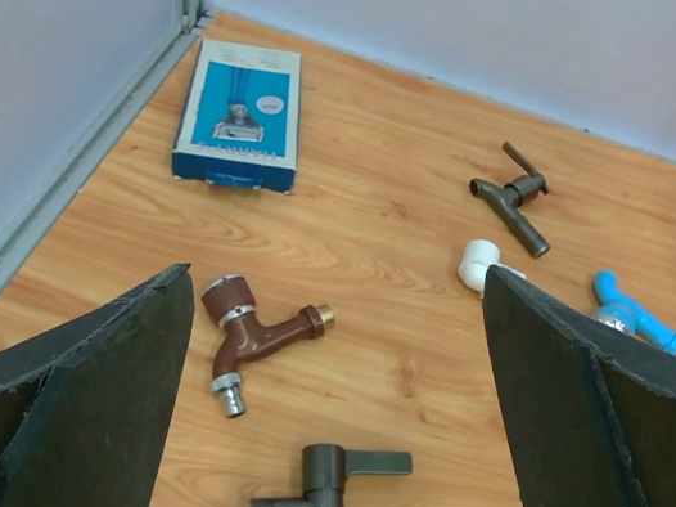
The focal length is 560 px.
Please report the left/right offset of the blue-handled faucet at pixel (622,314) from the gripper.
[1] 10 inches to the left
[2] 10 inches to the right
Answer: 2
Tell me whether the jaws would still fall short of the brown faucet at pixel (255,340) once pushed 2 inches along their axis.
[1] Yes
[2] No
Answer: 1
Quick check: fingertips to the blue-handled faucet at pixel (622,314), along the approach axis, how far?
[1] 29 inches
[2] 3 inches
[3] 6 inches
[4] 14 inches
Answer: 3
